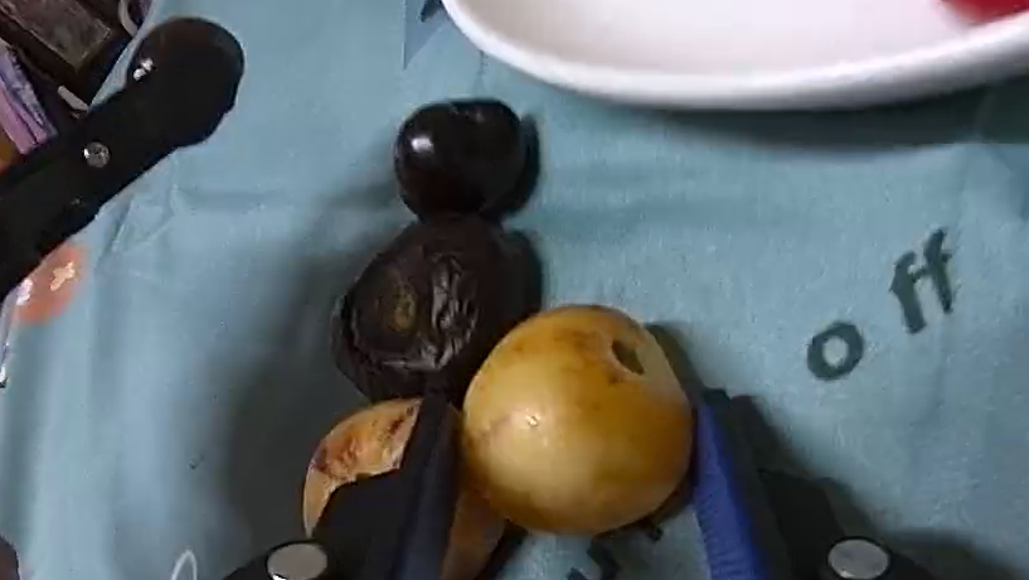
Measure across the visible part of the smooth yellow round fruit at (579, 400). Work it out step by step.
Real size ≈ 3.6 cm
Edges: (568, 536), (588, 305)
Size in pixels = √((588 - 568)² + (536 - 305)²) = 232 px
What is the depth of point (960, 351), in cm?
10.1
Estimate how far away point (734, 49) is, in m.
0.15
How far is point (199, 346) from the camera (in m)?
0.25
